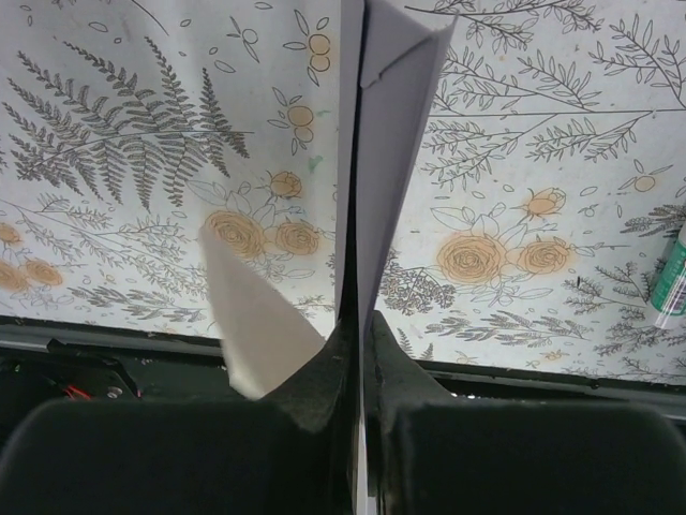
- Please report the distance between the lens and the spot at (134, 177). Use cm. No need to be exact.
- Around 28 cm.
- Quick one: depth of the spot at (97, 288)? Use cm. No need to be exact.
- Depth: 36 cm.
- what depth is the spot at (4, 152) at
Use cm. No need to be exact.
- It's roughly 28 cm from the lens.
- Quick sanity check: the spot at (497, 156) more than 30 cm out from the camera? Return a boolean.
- false
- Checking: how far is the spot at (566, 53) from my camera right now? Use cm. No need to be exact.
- Approximately 19 cm.
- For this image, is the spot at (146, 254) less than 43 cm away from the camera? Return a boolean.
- true
